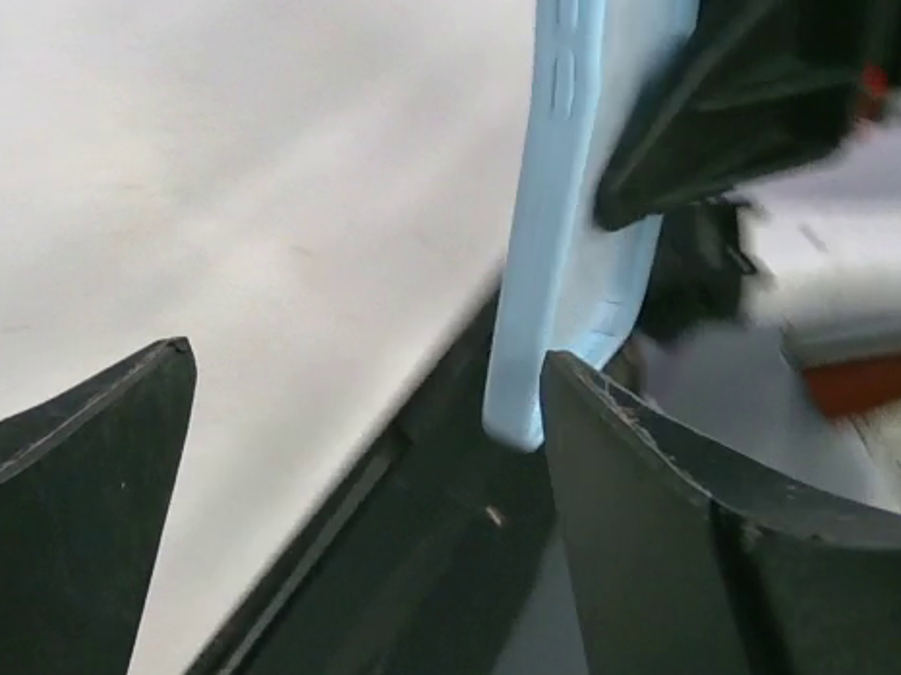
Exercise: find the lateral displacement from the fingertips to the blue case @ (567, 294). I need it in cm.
right 4.5
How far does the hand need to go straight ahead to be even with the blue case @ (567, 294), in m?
0.025
